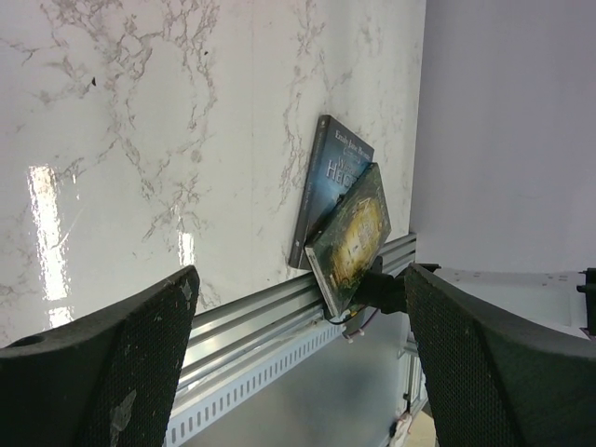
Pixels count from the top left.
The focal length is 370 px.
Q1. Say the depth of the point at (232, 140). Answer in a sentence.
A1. The distance from the camera to the point at (232, 140) is 40.0 centimeters.

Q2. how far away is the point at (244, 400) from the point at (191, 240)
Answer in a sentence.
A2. The segment joining the point at (191, 240) and the point at (244, 400) has a length of 23.4 centimeters.

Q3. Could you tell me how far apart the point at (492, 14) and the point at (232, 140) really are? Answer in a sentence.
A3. Measured in 3D, the distance from the point at (492, 14) to the point at (232, 140) is 65.7 centimeters.

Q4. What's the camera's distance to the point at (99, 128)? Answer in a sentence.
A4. From the viewpoint of this photo, the point at (99, 128) is 28.9 centimeters away.

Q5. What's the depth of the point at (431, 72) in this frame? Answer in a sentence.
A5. The photo places the point at (431, 72) at a depth of 81.1 centimeters.

